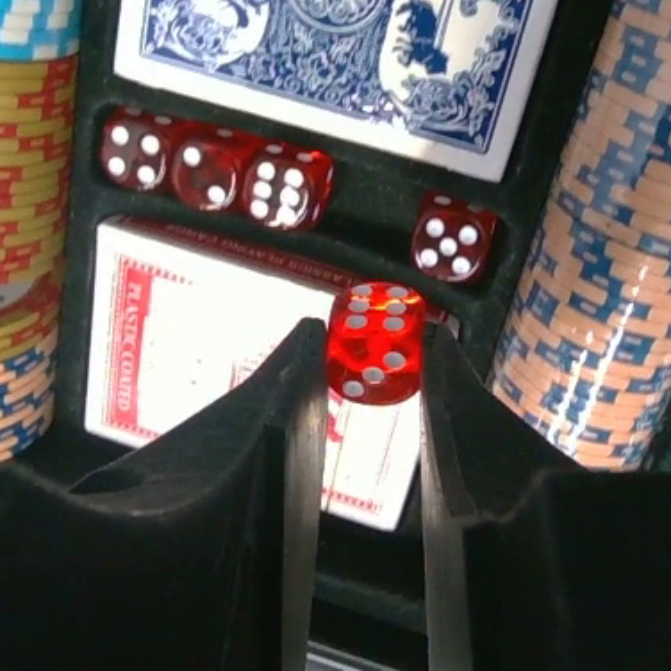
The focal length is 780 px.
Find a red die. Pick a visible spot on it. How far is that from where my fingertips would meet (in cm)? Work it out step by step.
Where the fingertips would meet: at (374, 336), depth ≈ 14.9 cm
Red die: at (377, 318), depth ≈ 14.8 cm
Ahead = object depth - fingertip depth = 14.8 - 14.9 = -0.1 cm
Right of the fingertips ≈ 0.0 cm
Down from the fingertips ≈ -0.4 cm
Straight-line distance = √(ahead² + right² + down²) = √((-0.1)² + 0.0² + (-0.4)²) = 0.4 cm
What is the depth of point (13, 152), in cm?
17.0
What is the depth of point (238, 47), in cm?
16.6
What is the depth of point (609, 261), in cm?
14.9
